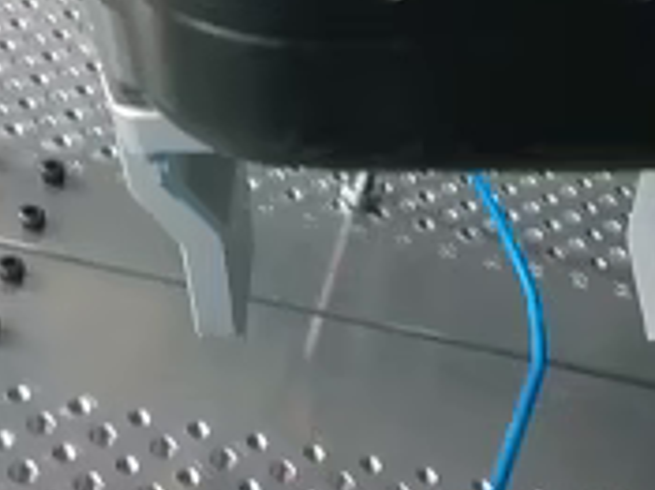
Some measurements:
Which has the lower depth value, pixel <76, 465> or pixel <634, 454>?
Pixel <76, 465>
Find the distance between pixel <5, 144> and the camera.
47.6 centimeters
Which is the more faraway one, pixel <72, 151> or pixel <117, 488>?
Pixel <72, 151>
How far is pixel <237, 379> from me, looking through this camera?
40.6 centimeters
Give me the depth of pixel <16, 181>.
46.0 centimeters
Length of the straight line joining pixel <76, 465> and pixel <16, 181>?
14.3 centimeters
